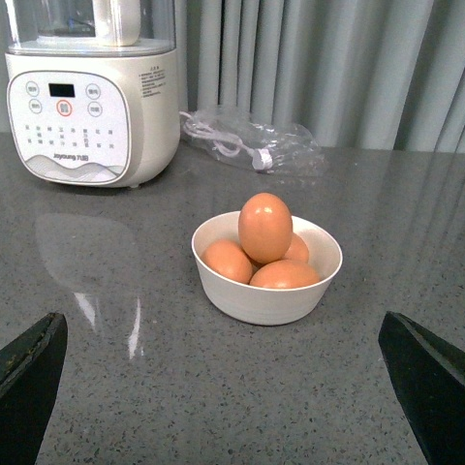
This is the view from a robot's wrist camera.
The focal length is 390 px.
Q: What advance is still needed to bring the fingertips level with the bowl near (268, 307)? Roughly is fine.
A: 14 centimetres
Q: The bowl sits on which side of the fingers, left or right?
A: Right
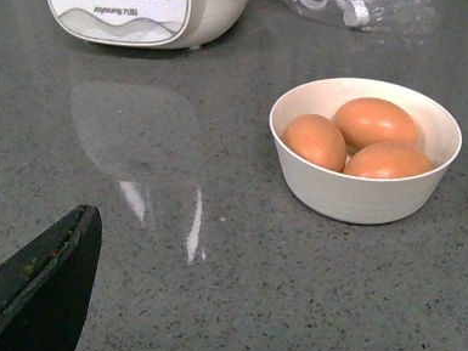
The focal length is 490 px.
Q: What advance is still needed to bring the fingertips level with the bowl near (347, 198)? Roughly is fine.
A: 14 centimetres
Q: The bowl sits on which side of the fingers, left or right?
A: Right
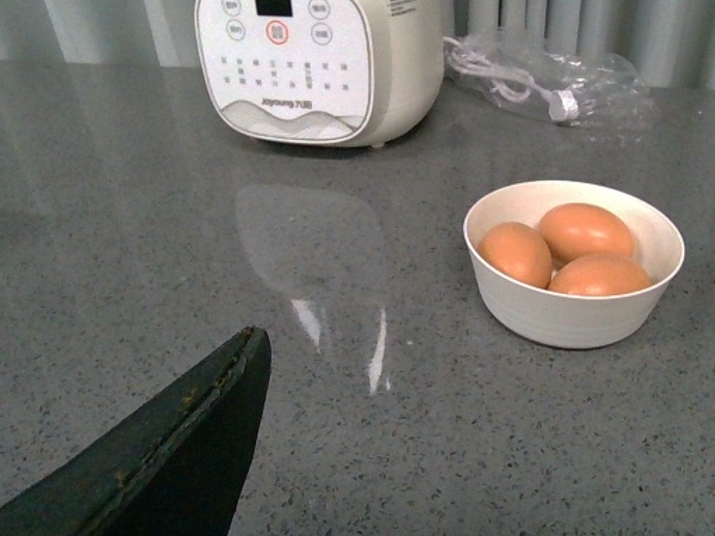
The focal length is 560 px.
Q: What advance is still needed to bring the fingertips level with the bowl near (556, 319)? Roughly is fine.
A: 14 centimetres
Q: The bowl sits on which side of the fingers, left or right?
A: Right
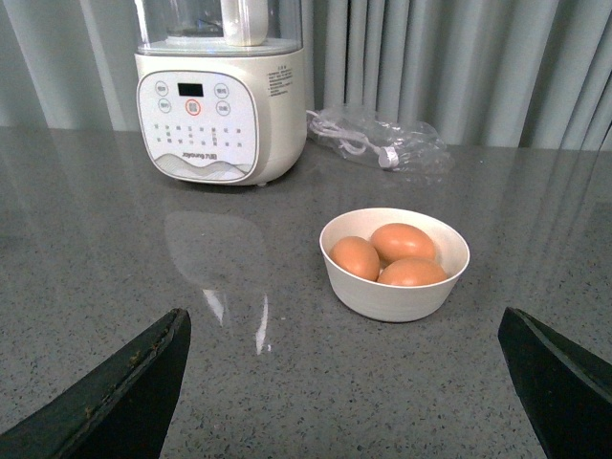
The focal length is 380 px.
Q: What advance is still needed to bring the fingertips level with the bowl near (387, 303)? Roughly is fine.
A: 14 centimetres
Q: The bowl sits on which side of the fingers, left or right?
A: Right
